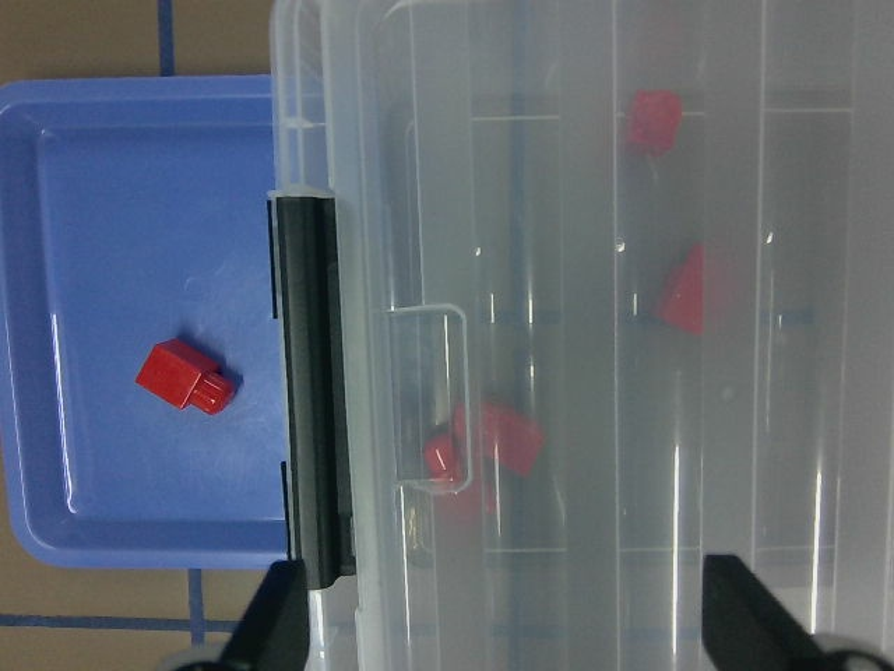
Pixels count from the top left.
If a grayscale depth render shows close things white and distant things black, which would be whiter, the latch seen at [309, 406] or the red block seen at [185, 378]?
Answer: the latch
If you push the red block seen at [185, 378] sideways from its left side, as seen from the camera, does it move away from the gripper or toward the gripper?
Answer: toward the gripper
